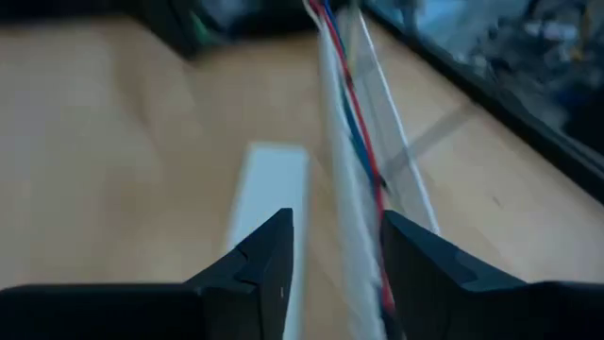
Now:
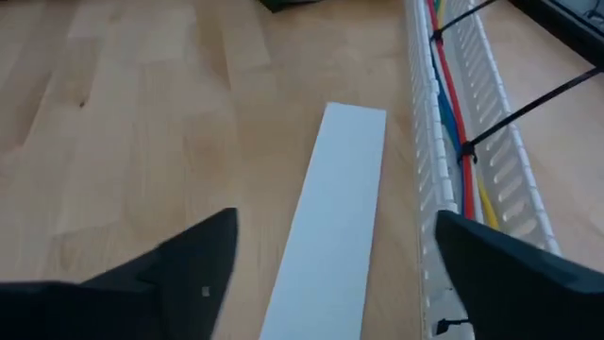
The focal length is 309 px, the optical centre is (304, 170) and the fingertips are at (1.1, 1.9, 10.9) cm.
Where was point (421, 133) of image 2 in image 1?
[339, 169]
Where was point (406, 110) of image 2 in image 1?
[325, 148]
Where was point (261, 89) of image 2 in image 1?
[184, 132]
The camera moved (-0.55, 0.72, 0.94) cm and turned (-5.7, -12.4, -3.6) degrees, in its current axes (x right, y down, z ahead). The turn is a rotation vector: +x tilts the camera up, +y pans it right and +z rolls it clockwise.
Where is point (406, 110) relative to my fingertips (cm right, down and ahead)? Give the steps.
In image 1: (325, 148)
Lens distortion: small
With the camera's turn undone = (325, 148) rotated by (5.7, 12.4, 3.6) degrees = (397, 119)
Shift in x = 397 − 406 = -9 px, too small to triangulate
Depth ≈ 26.7 cm
Right of the camera = (x − centre x) × depth ÷ focal length = (406 − 304) × 26.7 ÷ 309 = 8.8 cm
Down from the camera = (y − centre y) × depth ÷ focal length = (110 − 170) × 26.7 ÷ 309 = -5.2 cm
From the fingertips = (right, down, depth) − fingertips = (8.8, -5.2, 26.7) − (1.1, 1.9, 10.9) = (7.7, -7.1, 15.8) cm
If I closed now, would that point be between the fingertips? no
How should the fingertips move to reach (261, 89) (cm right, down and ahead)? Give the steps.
In image 1: (184, 132)
Lens distortion: small
With the camera's turn undone = (184, 132) rotated by (5.7, 12.4, 3.6) degrees = (258, 98)
Shift in y = 98 − 89 = 9 px, too small to triangulate
Depth ≈ 28.6 cm
Right of the camera = (x − centre x) × depth ÷ focal length = (261 − 304) × 28.6 ÷ 309 = -4.0 cm
Down from the camera = (y − centre y) × depth ÷ focal length = (89 − 170) × 28.6 ÷ 309 = -7.5 cm
From the fingertips = (right, down, depth) − fingertips = (-4.0, -7.5, 28.6) − (1.1, 1.9, 10.9) = (-5.1, -9.4, 17.7) cm
If I closed now, would that point be between the fingertips? no
